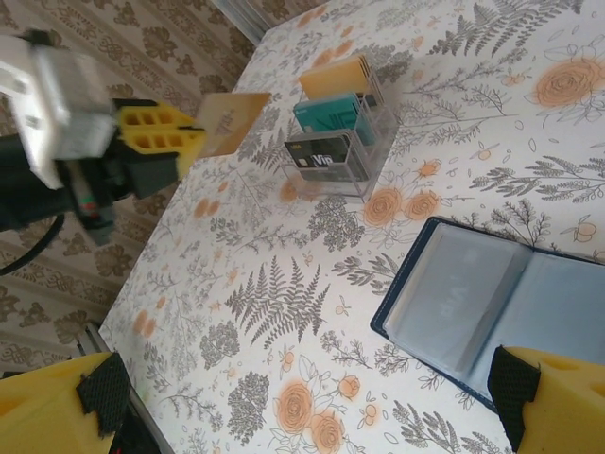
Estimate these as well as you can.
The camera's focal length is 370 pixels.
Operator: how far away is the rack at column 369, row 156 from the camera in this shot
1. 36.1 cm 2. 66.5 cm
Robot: 1.
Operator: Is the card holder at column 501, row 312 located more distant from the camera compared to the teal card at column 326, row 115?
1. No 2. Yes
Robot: 1.
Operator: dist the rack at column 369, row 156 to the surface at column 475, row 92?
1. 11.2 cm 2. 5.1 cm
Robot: 1.
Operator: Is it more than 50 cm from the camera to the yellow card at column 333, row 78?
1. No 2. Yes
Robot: 1.
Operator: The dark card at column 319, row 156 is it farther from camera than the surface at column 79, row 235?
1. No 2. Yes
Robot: 1.
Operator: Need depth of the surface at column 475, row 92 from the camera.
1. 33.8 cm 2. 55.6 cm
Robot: 1.
